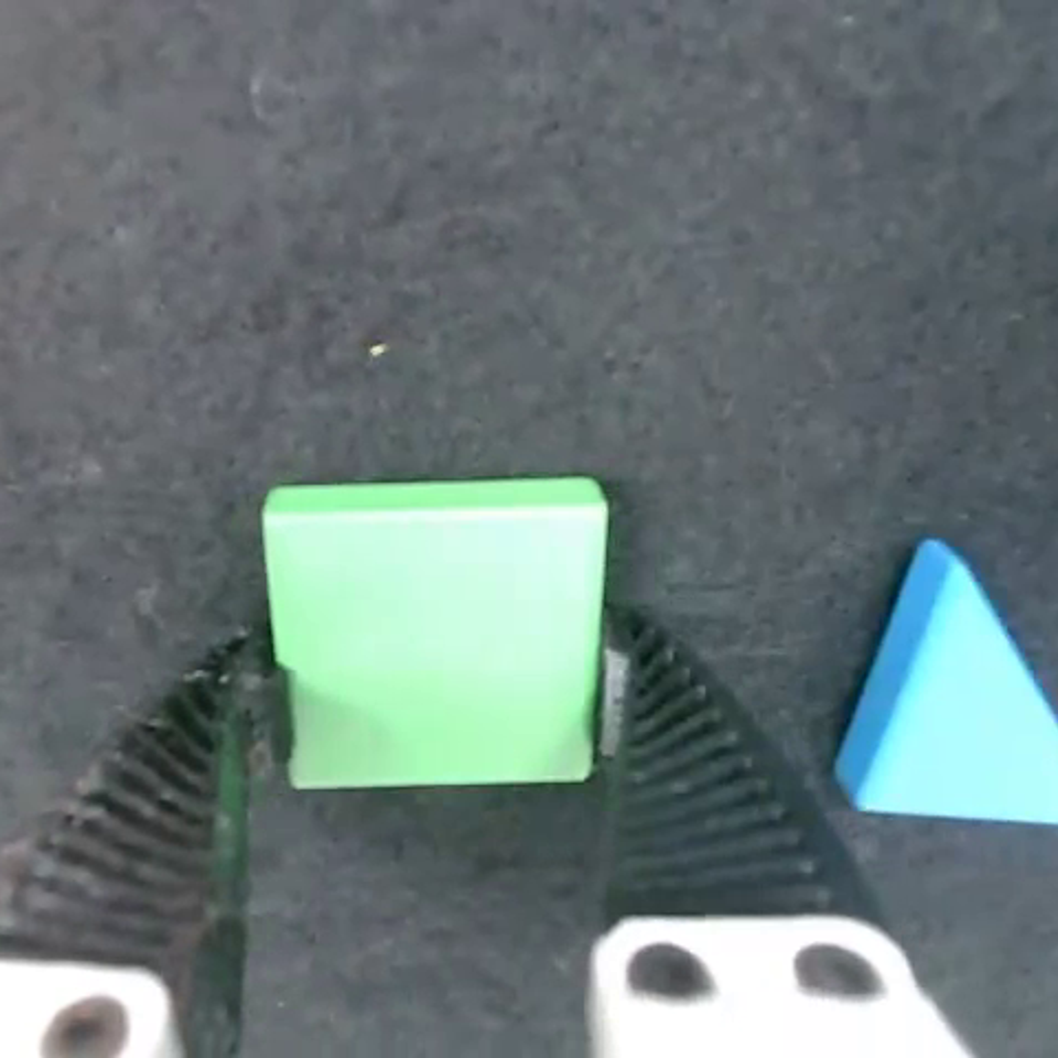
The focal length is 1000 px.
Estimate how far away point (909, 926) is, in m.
0.147
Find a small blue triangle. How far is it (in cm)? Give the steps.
Position in the image: (962, 706)
Edges: (843, 788), (1033, 673)
Apparent size = √((1033 - 843)² + (788 - 673)²) = 222 px
Real size ≈ 2.6 cm
Depth = focal length · real size / apparent size = 1000 · 2.6 / 222 = 11.7 cm
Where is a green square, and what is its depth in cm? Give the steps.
Position in the image: (433, 585)
Edges: (273, 639), (601, 628)
Apparent size = √((601 - 273)² + (639 - 628)²) = 328 px
Real size ≈ 3.6 cm
Depth = focal length · real size / apparent size = 1000 · 3.6 / 328 = 11.0 cm
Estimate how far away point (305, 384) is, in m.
0.108
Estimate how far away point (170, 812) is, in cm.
9.3
